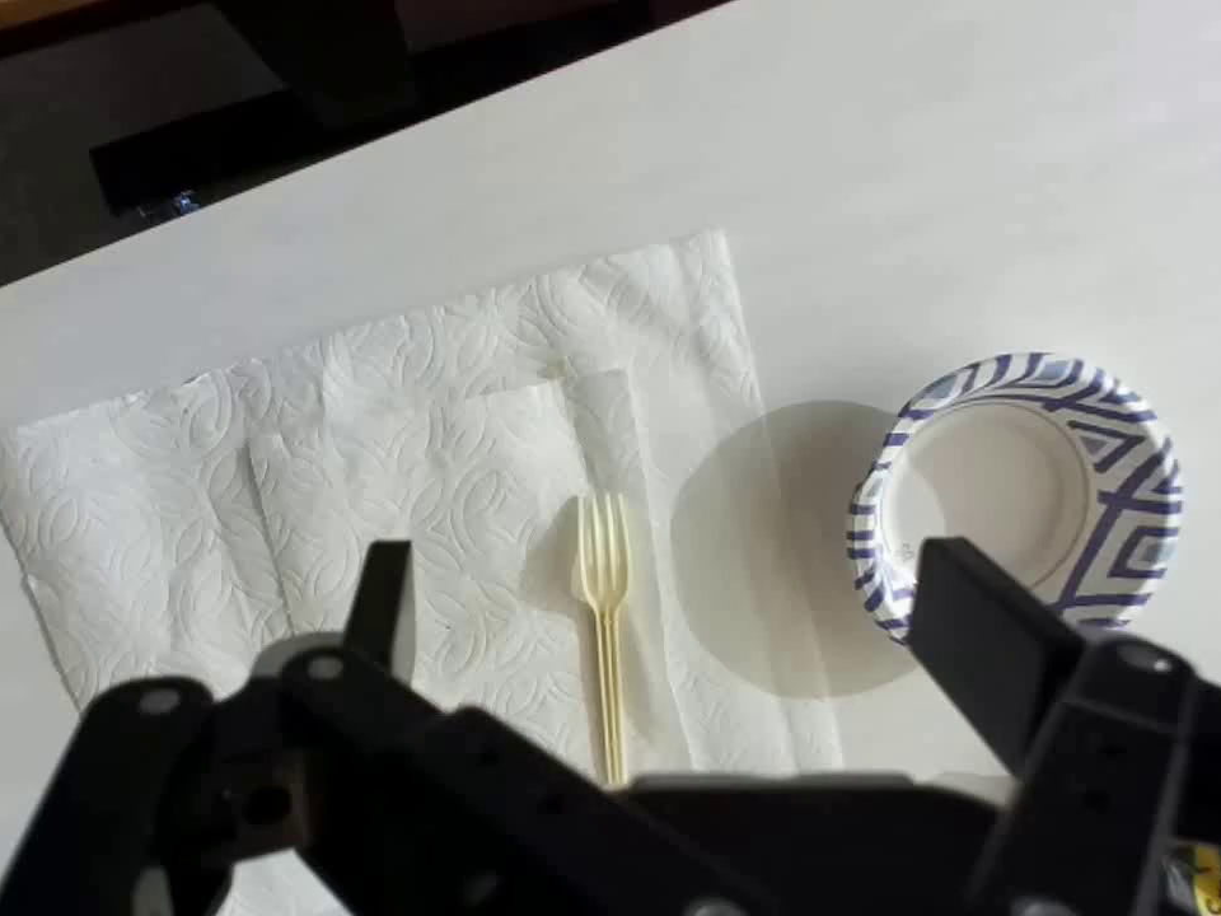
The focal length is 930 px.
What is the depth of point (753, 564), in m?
0.45
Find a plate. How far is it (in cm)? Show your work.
Location: (1025, 466)
Opposite edges: (850, 504), (1180, 483)
Apparent size = sqrt((1180 - 850)**2 + (504 - 483)**2) = 331 px
Real size ~ 14.8 cm
Distance from the camera = focal length * real size / apparent size = 930 * 14.8 / 331 = 41.6 cm
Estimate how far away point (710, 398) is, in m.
0.43
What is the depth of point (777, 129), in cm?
41.4
